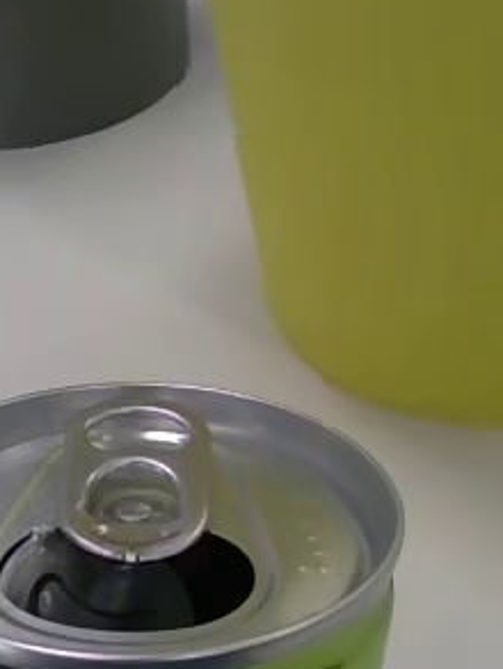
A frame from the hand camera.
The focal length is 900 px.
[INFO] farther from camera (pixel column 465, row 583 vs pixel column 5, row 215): Pixel column 5, row 215.
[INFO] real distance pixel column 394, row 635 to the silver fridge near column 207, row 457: Silver fridge not found.
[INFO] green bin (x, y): column 449, row 42
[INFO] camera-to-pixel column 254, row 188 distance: 0.27 m.
